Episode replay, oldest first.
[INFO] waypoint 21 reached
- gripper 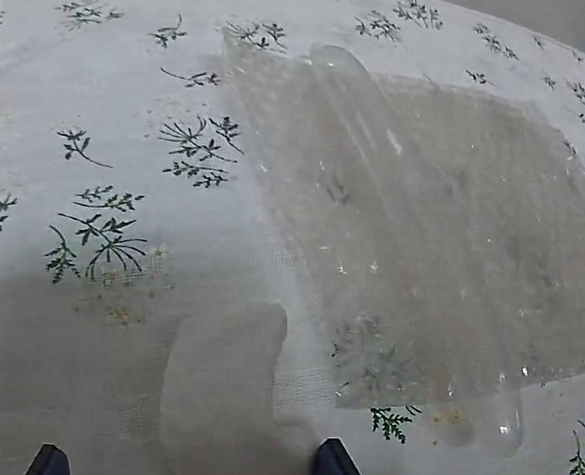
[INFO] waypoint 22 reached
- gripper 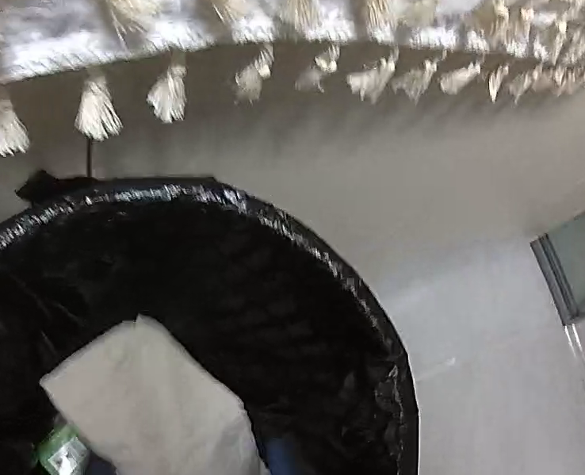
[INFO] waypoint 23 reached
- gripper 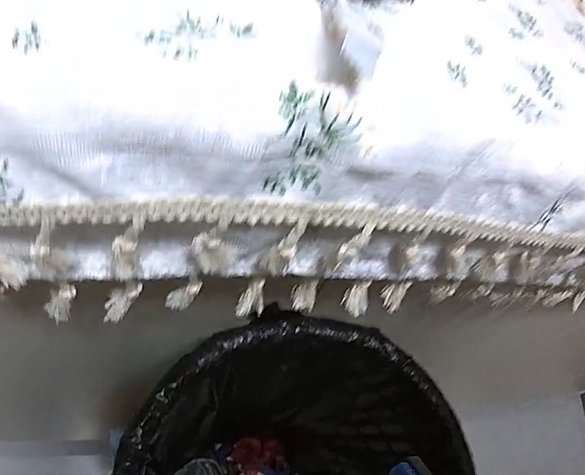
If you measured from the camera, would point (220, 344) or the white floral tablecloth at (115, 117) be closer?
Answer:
the white floral tablecloth at (115, 117)
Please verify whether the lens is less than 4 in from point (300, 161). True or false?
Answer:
false
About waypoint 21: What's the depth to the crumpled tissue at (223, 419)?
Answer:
5.5 in
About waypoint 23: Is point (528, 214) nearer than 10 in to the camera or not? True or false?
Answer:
true
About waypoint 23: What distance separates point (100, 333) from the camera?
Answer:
12.6 in
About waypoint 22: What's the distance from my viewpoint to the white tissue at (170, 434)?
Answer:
4.2 in
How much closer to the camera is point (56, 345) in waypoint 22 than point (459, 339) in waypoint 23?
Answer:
6.0 in
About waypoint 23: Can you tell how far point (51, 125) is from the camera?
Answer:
5.2 in
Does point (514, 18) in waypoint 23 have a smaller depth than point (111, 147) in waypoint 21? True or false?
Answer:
false
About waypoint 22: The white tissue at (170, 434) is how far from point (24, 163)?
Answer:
6.2 in
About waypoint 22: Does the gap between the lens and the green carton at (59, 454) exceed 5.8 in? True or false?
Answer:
true
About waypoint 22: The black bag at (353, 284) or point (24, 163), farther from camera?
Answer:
the black bag at (353, 284)
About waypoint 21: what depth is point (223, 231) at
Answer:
7.1 in
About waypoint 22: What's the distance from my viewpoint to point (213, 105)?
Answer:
8.7 in
